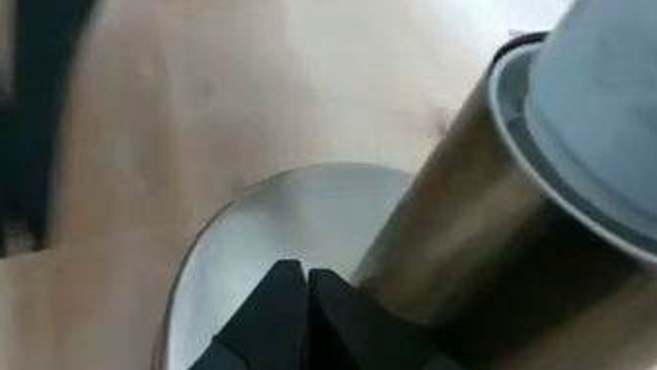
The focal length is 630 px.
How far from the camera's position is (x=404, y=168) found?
0.182m

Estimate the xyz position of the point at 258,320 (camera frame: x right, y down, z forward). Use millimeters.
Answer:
(-9, 17, 80)

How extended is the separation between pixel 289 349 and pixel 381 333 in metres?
0.013

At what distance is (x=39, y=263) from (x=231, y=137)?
6.2 cm

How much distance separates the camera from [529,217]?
72 millimetres

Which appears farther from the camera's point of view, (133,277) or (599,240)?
(133,277)

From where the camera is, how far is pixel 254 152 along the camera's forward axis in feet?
0.551

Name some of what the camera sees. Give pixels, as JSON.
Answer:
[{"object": "brass socket", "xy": [402, 295]}]

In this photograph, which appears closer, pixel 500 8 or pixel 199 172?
pixel 199 172

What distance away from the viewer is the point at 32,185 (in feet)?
0.284

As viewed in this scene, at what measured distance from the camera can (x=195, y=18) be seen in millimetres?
197

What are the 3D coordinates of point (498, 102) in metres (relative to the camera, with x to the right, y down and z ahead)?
(0.020, -0.010, 0.077)

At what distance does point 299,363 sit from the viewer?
70mm

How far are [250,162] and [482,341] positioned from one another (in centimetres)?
9.4

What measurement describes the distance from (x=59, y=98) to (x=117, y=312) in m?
0.054

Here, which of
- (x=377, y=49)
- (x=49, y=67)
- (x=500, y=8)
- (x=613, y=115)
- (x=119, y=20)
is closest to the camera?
(x=613, y=115)

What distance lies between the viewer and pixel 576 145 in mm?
68

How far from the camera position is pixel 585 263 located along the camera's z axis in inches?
2.79
